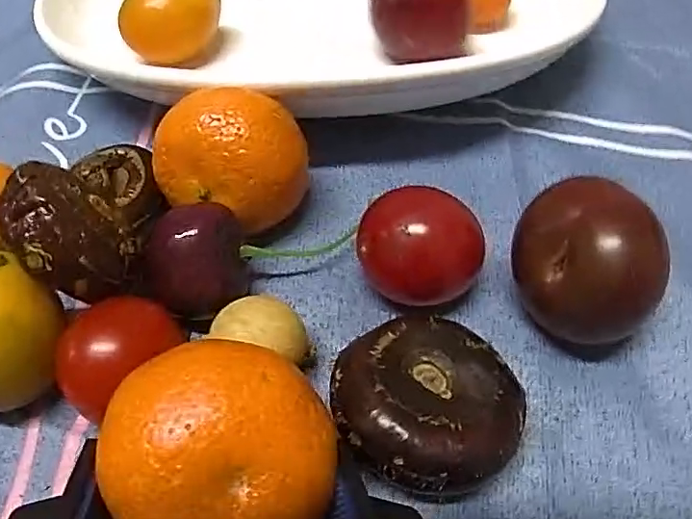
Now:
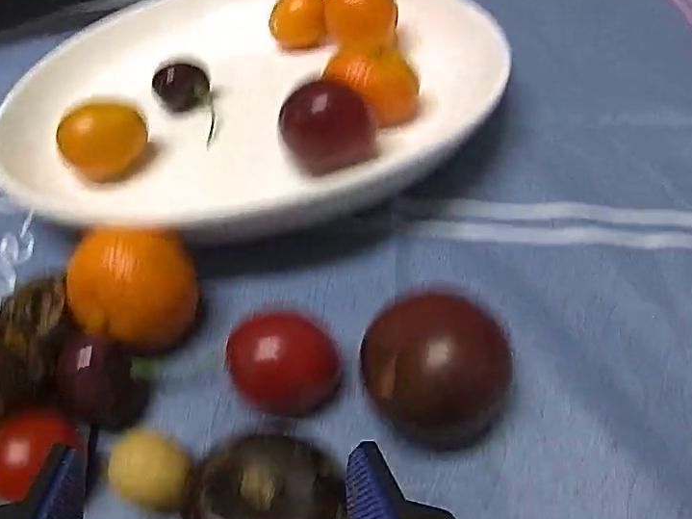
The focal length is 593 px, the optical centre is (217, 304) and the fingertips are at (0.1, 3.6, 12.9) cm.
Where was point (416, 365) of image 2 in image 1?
[588, 250]
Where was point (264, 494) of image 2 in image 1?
[440, 383]
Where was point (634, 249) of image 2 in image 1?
out of view
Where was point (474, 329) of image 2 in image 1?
[642, 220]
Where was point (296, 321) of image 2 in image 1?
[444, 197]
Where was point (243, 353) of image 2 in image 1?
[383, 232]
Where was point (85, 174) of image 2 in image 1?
[151, 49]
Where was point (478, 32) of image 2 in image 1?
out of view
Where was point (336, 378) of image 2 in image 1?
[480, 267]
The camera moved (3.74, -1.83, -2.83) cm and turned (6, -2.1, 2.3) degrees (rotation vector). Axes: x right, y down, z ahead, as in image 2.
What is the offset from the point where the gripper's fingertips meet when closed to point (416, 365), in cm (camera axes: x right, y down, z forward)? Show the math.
In image 1: (588, 250)
Lens distortion: too large to triangulate
Depth ≈ 13.6 cm
Right of the camera ≈ 4.8 cm
Down from the camera ≈ 1.5 cm
From the fingertips = (right, down, depth) - fingertips = (4.8, 1.5, 13.6) - (0.1, 3.6, 12.9) = (4.7, -2.1, 0.7) cm
Would closing now pinch that exact spot? no
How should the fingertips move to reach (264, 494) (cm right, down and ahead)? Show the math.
In image 1: (440, 383)
Lens distortion: small
Without the rotation = (440, 383) rotated by (-6, 2.1, -2.3) degrees = (474, 439)
Shift in x = 474 - 264 = 210 px
Pixels from centre = 474 - 217 = 257 px
Depth = (focal length × move right - pixels from centre × move ahead) / shift = (593 × 3.74 - 257 × (-2.83)) / 210 = (2217.82 - (-727.31)) / 210 = 2945.13 / 210 = 14.0 cm
Right of the camera ≈ 1.2 cm
Down from the camera ≈ 4.7 cm
From the fingertips = (right, down, depth) - fingertips = (1.2, 4.7, 14.0) - (0.1, 3.6, 12.9) = (1.1, 1.1, 1.1) cm
Would closing now pinch that exact spot? maybe
